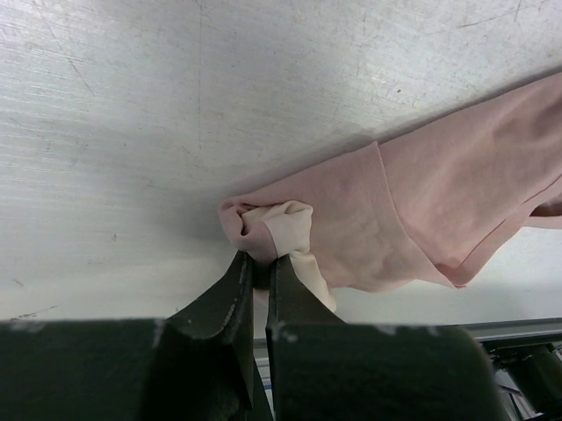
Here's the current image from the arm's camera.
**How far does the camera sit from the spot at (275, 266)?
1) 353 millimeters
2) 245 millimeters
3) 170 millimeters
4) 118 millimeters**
4

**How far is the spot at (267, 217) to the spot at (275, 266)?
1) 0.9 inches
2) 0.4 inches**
1

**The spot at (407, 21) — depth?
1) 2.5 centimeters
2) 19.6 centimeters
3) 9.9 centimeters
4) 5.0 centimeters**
3

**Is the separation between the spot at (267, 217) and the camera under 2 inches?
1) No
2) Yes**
1

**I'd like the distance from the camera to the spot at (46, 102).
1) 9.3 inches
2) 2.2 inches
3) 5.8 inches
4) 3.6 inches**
4

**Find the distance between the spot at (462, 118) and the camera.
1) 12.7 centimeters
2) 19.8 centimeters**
1

